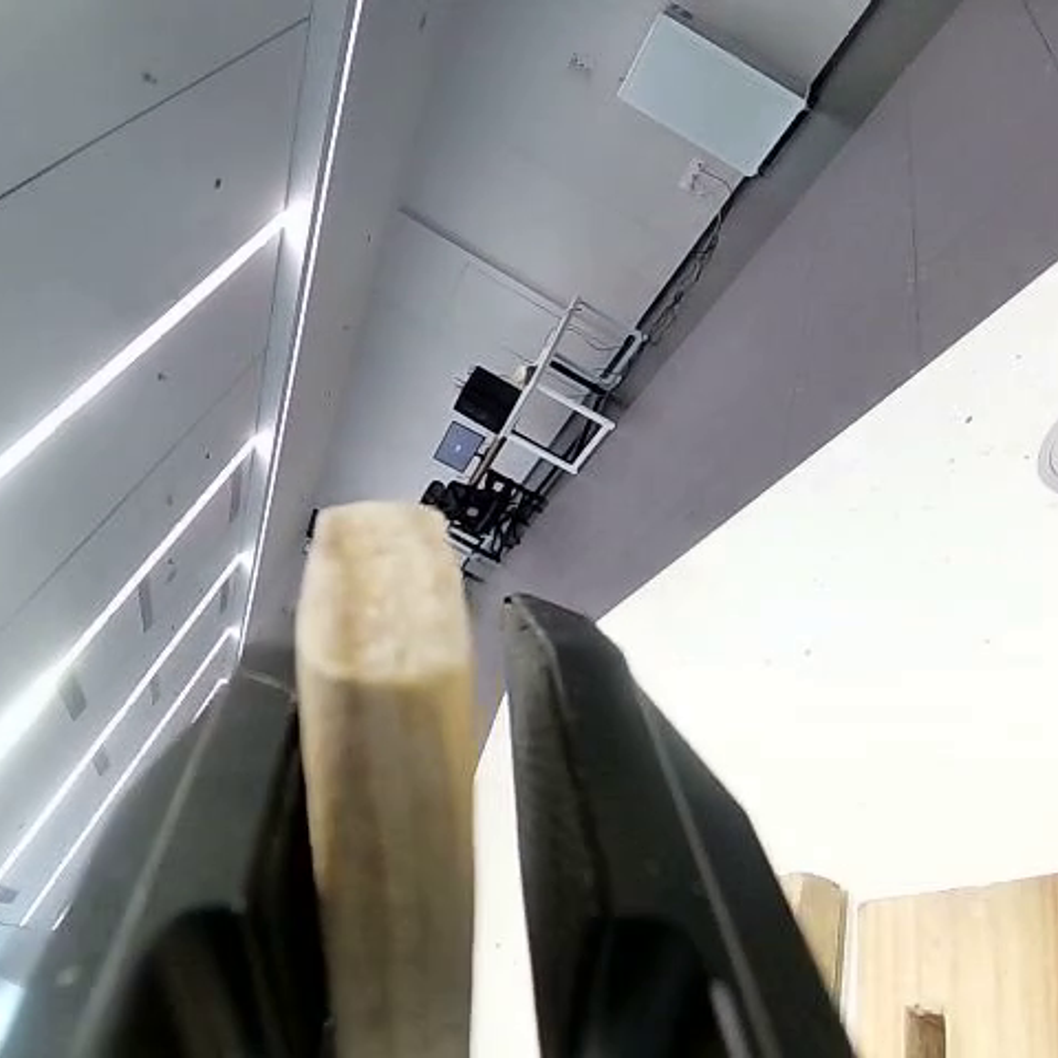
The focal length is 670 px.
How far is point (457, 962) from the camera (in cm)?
6.7
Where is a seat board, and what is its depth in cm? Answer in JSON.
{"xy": [1017, 959], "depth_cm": 16.3}
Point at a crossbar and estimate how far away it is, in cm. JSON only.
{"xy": [382, 796], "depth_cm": 6.2}
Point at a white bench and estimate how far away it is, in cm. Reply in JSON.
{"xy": [884, 664], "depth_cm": 29.3}
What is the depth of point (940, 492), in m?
0.318
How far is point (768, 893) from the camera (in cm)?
5.8
